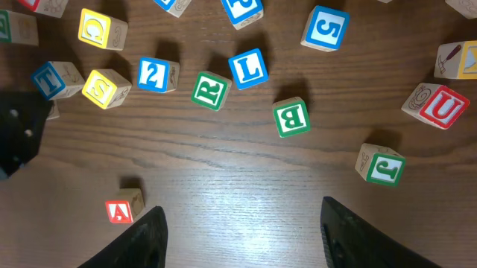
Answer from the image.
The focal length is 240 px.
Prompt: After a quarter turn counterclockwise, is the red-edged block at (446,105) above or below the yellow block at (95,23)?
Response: Above

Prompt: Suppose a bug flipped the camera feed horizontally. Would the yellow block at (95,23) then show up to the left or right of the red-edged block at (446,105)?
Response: Right

